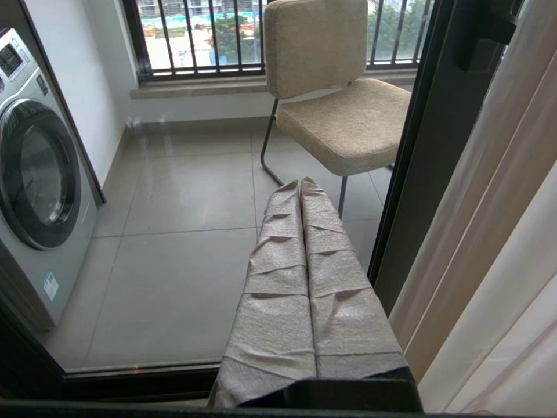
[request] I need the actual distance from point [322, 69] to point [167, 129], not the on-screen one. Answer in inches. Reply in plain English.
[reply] The direct distance between point [322, 69] and point [167, 129] works out to 31.0 inches.
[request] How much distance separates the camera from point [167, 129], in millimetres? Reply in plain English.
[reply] From the viewpoint of this photo, point [167, 129] is 1769 millimetres away.
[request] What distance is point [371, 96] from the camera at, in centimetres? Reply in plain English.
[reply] Point [371, 96] has a depth from the camera of 147.1 centimetres.
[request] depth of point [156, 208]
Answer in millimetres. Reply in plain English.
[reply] Point [156, 208] appears at a camera distance of 1456 millimetres.
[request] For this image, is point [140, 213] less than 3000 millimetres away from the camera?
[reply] yep
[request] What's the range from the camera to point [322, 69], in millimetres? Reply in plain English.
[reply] In camera coordinates, point [322, 69] has a depth of 1445 millimetres.
